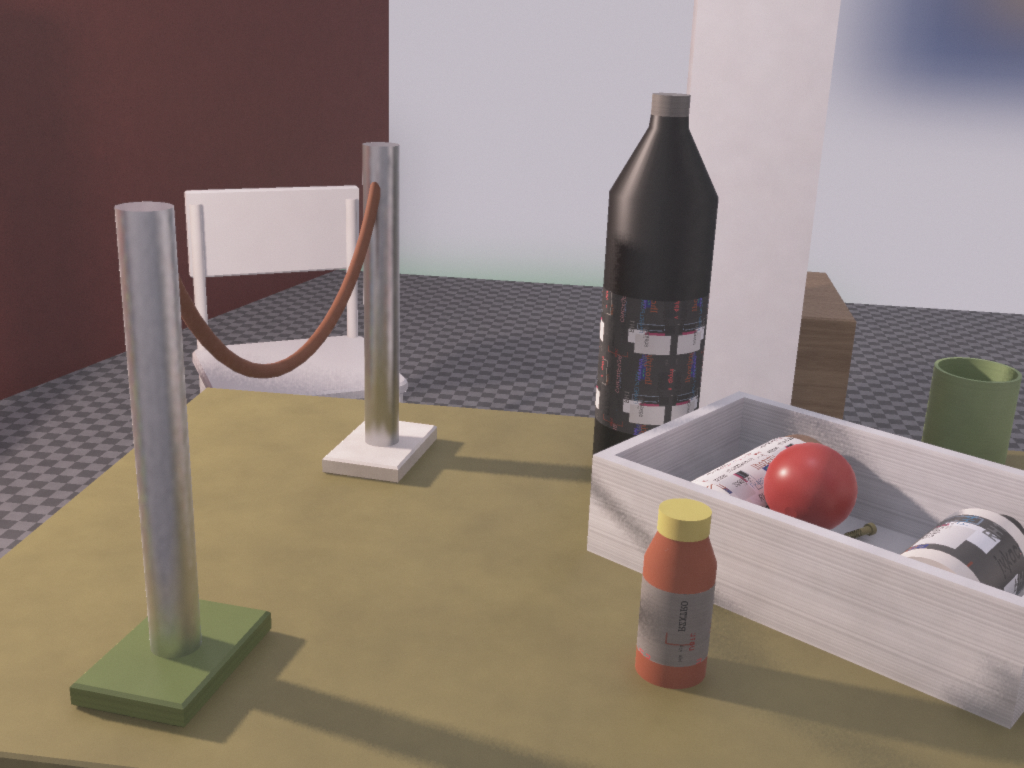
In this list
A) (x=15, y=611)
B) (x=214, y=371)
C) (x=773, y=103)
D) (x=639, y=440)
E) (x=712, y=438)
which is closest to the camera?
(x=15, y=611)

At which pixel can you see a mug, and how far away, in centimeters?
[972, 407], 93.0 centimeters

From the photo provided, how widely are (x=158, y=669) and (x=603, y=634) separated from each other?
0.267m

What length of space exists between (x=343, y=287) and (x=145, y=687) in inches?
13.27

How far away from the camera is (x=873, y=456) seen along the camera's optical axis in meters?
0.844

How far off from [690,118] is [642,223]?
1.335m

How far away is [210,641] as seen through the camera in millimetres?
647

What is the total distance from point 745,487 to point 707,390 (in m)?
1.542

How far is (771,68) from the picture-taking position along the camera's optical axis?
2071 millimetres

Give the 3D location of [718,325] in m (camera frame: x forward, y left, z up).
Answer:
(2.240, -0.418, 0.118)

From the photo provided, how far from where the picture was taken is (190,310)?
60.8 cm

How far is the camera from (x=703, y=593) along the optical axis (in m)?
0.627

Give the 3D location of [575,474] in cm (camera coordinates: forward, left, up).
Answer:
(93.5, -5.4, -7.6)

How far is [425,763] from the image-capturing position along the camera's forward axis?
22.58 inches

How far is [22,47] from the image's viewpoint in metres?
3.515

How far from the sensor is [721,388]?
2.281m

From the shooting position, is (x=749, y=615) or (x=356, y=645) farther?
(x=749, y=615)

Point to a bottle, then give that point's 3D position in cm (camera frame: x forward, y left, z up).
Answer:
(655, 280), at (87.3, -11.3, 8.2)

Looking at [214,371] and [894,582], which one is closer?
[894,582]
